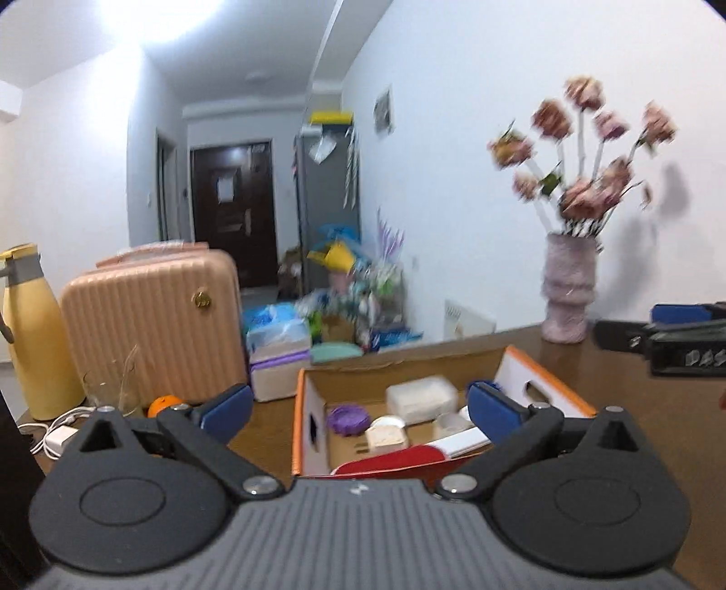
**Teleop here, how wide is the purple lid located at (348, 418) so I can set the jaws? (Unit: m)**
About 0.060 m across.

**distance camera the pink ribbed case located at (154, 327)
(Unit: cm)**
Roughly 43.2 cm.

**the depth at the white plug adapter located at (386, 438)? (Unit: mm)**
Somewhere near 372 mm.

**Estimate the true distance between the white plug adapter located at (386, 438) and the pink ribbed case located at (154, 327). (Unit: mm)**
Best guess: 359 mm.

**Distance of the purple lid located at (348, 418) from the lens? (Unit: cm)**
I'd estimate 43.8 cm.

